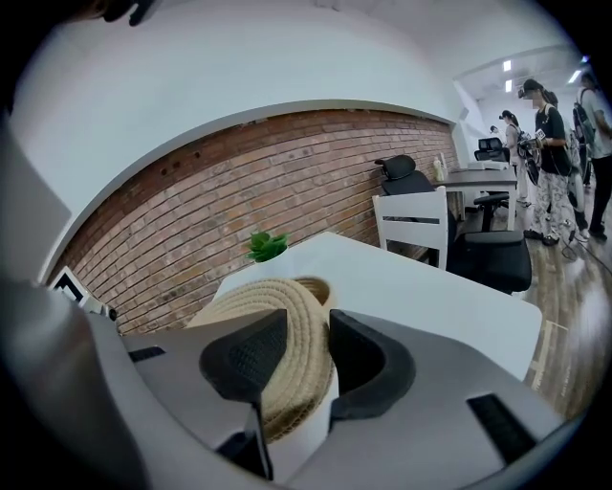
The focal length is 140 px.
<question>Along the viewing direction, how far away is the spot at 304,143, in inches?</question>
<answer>Around 28.9 in</answer>
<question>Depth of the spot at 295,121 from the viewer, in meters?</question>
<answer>Around 0.693 m</answer>
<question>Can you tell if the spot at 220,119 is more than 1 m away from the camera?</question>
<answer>Nope</answer>
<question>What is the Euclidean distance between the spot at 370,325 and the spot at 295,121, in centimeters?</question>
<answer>Around 96.9 cm</answer>
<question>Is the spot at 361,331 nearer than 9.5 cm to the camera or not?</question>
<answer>Yep</answer>
